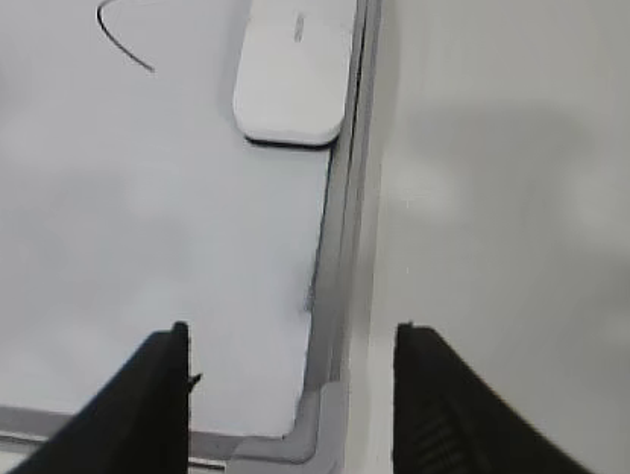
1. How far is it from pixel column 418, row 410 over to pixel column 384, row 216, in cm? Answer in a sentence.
A straight line from pixel column 418, row 410 to pixel column 384, row 216 would be 31.1 cm long.
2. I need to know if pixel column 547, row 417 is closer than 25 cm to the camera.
No
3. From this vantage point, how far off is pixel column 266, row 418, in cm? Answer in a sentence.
From the lens, pixel column 266, row 418 is about 33.7 cm away.
